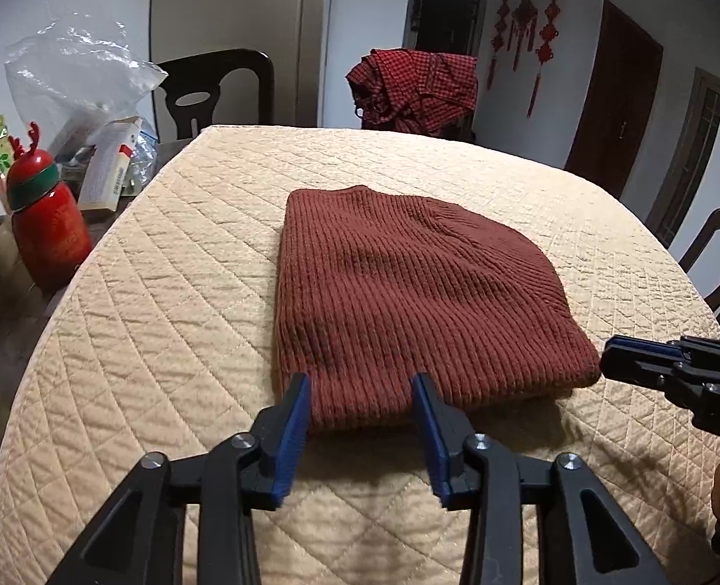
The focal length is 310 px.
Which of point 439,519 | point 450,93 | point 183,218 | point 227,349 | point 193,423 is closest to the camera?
point 439,519

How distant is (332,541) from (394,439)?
0.060 meters

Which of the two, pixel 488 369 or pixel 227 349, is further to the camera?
pixel 227 349

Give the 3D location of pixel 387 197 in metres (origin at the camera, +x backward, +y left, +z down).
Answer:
(-0.258, -0.023, -0.080)

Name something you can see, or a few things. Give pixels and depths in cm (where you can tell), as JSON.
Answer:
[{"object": "red checked cloth", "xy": [415, 88], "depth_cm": 90.4}, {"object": "plastic bag", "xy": [73, 71]}, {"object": "cream quilted table", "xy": [170, 315], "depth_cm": 18.4}, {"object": "red bottle", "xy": [50, 224]}, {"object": "rust-brown knit garment", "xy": [405, 295], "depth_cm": 16.6}]

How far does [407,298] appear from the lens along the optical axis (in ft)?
0.537

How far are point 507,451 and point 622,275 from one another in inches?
14.12

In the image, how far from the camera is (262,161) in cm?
38.5

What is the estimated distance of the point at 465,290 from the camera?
0.172 m

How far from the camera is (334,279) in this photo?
0.167m

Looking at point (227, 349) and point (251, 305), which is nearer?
point (227, 349)

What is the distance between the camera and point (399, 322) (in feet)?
0.486

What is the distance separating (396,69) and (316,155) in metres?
0.750

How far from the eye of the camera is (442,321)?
0.497ft

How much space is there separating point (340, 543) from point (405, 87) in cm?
114.2

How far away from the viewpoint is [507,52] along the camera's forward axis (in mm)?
2067

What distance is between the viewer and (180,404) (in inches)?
5.56

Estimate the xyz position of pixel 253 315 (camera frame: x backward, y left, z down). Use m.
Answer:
(-0.193, 0.068, 0.015)
